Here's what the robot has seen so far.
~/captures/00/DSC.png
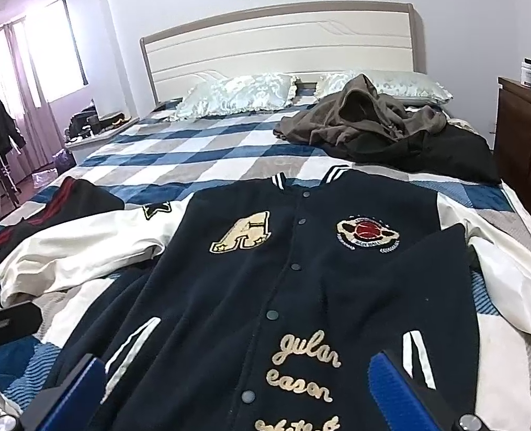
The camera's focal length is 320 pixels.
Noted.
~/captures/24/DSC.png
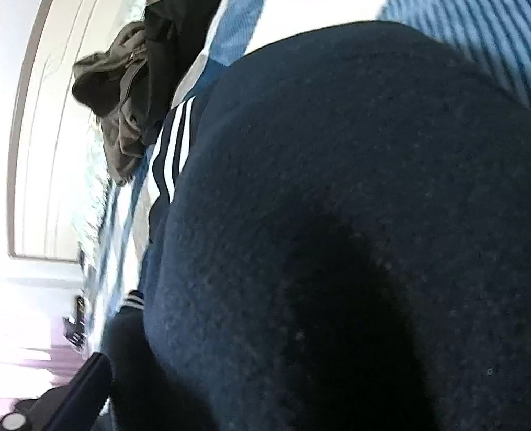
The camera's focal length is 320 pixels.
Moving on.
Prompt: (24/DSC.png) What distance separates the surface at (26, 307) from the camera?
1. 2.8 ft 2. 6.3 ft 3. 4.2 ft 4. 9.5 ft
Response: 2

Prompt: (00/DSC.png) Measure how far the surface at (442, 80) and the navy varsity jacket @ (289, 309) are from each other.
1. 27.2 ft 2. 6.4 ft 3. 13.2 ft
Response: 2

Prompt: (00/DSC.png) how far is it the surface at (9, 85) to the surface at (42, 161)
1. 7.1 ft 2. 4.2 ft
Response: 2

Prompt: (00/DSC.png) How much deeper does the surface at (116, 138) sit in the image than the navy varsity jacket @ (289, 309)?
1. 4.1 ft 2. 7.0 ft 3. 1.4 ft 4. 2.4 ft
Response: 1

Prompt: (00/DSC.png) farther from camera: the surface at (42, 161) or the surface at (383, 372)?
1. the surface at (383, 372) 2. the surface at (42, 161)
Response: 2

